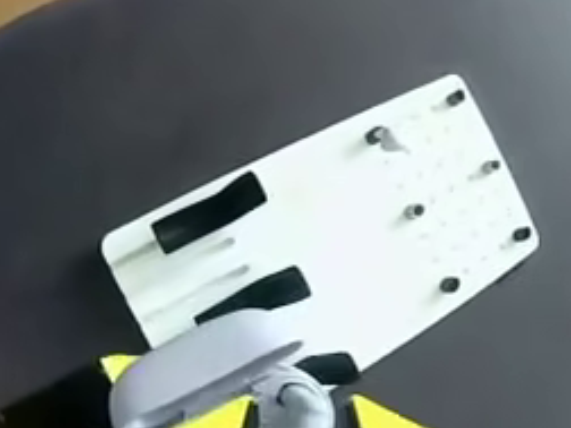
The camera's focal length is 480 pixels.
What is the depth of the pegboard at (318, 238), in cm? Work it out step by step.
Real span ≈ 15.8 cm
Edge pixels: (278, 152), (376, 361)
Span in pixels = sqrt((376 - 278)^2 + (361 - 152)^2) = 231 px
Distance from the camera = focal length * real span / span in pixels = 480 * 15.8 / 231 = 32.8 cm
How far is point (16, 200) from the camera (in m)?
0.272
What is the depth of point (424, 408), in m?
0.333
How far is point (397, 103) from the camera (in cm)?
34.6
